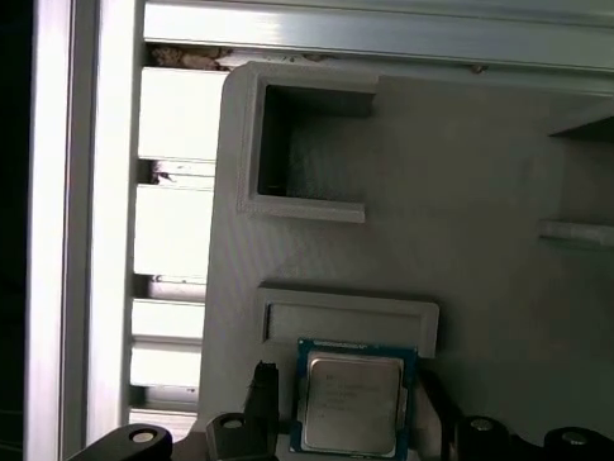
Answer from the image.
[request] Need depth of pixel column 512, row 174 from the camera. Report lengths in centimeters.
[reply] 16 cm
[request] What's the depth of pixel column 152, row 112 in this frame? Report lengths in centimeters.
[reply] 17 cm
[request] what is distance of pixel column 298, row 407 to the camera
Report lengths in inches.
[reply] 6 in
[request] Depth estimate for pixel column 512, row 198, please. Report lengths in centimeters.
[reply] 16 cm
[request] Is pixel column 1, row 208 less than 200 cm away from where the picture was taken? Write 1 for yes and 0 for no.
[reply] 1
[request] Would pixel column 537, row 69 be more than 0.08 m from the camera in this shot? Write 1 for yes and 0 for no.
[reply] 1
